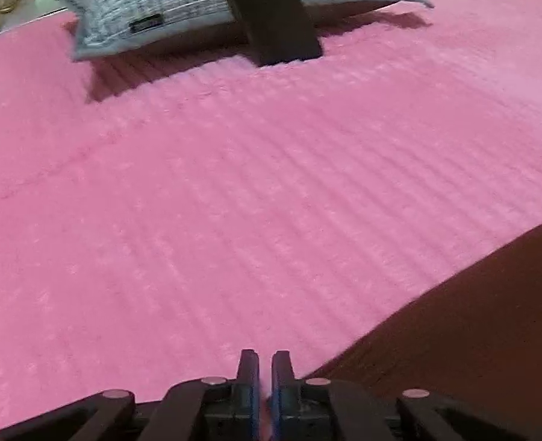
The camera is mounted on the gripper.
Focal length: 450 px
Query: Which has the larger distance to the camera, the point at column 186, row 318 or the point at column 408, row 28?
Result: the point at column 408, row 28
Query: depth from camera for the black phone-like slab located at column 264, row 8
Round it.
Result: 0.44 m
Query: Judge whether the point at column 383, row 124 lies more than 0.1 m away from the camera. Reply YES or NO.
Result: YES
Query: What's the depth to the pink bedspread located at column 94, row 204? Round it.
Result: 0.26 m
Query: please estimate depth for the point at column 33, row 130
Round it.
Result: 0.35 m
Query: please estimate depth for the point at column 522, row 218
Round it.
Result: 0.23 m
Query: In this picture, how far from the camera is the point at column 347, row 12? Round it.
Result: 0.52 m
